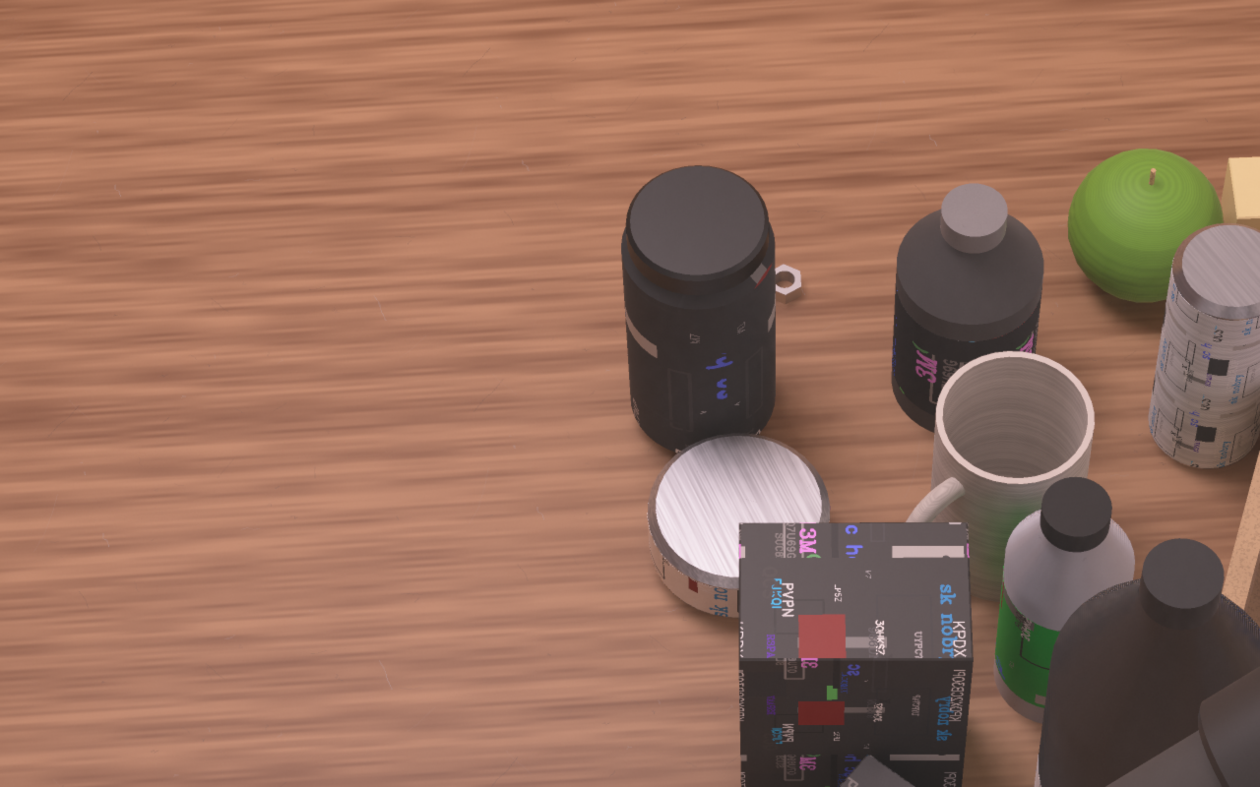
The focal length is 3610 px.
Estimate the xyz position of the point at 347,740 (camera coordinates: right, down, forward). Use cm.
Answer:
(-12.9, 15.9, 165.4)

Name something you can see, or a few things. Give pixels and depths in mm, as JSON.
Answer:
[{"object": "mug", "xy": [1003, 438], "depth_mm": 1689}, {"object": "nut", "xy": [790, 277], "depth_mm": 1782}]

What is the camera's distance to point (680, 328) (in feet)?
5.366

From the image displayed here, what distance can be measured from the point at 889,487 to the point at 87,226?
0.430m

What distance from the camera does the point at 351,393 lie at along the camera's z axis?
1759 mm

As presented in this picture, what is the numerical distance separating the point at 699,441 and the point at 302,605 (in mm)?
202

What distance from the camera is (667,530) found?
1669 mm

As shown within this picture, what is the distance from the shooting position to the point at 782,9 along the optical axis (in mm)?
1881

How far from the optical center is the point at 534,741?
165.0 cm

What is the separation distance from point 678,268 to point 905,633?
8.48 inches

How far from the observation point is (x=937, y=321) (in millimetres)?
1657

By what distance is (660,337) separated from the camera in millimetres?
1649

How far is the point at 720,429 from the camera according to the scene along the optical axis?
1.706 metres

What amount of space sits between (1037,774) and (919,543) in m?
0.113

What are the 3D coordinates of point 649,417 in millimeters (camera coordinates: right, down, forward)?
(9, 11, 1716)

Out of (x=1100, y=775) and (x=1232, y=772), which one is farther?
(x=1100, y=775)

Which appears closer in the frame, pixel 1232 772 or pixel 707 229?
pixel 1232 772

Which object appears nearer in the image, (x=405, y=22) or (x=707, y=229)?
(x=707, y=229)
